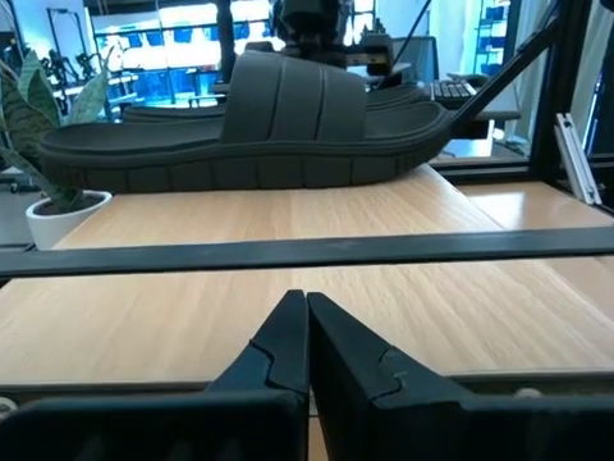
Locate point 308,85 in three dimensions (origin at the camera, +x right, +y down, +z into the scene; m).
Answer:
(0.001, -0.145, 0.418)

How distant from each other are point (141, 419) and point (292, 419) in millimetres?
13

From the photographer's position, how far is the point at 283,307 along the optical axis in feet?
0.307

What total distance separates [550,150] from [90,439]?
0.735 metres

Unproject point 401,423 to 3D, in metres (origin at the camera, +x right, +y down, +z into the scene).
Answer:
(0.011, 0.023, 0.051)

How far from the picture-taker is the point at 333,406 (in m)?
0.080

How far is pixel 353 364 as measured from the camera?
6.9 centimetres

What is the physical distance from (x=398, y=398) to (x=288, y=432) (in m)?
0.026

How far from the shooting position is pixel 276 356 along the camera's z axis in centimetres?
7.0

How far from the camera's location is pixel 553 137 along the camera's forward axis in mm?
650

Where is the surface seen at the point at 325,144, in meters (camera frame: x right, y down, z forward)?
(0.018, -0.088, 0.426)

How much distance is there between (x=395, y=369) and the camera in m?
0.067

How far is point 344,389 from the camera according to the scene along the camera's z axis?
0.239ft

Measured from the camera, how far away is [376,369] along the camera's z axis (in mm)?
67

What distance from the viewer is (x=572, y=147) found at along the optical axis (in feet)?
2.057

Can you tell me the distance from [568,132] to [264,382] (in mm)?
711
